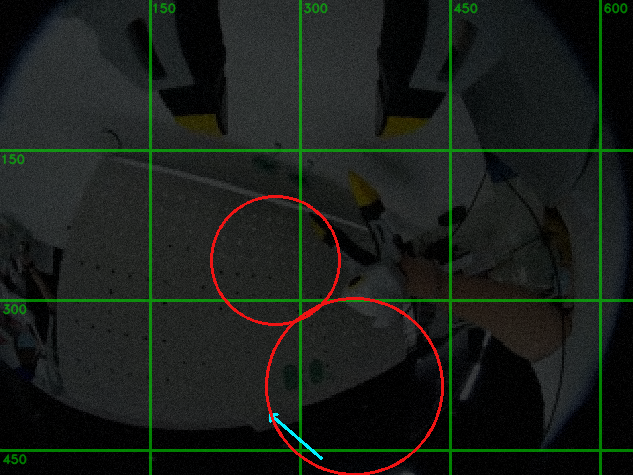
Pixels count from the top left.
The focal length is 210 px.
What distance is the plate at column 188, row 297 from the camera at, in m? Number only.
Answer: 0.234
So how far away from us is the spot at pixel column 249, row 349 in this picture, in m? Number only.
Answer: 0.253
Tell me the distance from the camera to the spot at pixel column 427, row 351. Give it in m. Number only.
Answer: 0.574
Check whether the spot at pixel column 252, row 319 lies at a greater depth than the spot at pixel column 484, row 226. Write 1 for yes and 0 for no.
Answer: 0
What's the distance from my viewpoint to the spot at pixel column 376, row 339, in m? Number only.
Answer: 0.407
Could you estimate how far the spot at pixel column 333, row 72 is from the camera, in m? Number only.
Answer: 0.176
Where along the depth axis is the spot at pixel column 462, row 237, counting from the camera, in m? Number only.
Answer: 2.838
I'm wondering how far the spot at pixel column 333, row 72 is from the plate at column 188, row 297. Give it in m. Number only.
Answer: 0.320
